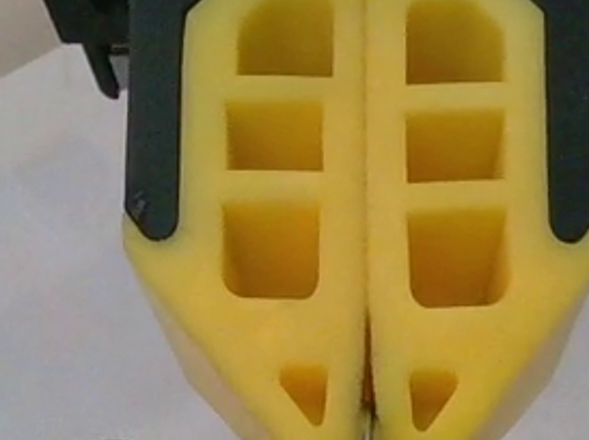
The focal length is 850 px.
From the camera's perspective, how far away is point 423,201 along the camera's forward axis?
3.54 inches

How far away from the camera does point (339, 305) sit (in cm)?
8.8

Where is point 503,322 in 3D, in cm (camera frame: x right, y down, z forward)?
(2.2, 1.1, 8.6)

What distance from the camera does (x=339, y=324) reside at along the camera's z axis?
0.088m

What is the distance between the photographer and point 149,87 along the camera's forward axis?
0.096 metres

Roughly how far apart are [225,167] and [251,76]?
0.011 meters

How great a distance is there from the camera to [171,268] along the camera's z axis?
3.57 inches

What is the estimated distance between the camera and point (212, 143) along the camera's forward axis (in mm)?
94

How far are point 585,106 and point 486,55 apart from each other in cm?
1.4

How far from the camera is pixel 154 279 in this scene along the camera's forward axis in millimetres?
91

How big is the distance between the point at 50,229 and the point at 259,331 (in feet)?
1.539

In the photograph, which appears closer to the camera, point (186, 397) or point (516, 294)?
point (516, 294)

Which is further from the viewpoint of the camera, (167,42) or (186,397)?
(186,397)

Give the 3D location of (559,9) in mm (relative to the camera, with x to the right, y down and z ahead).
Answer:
(30, -23, 94)

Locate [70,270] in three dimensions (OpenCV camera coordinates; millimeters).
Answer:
(-128, 30, 495)

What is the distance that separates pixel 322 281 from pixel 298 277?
0.011 meters

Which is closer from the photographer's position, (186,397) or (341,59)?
(341,59)

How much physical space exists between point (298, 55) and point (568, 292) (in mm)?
42

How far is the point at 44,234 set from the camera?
0.535 m

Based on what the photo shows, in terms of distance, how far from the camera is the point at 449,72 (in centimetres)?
10.3
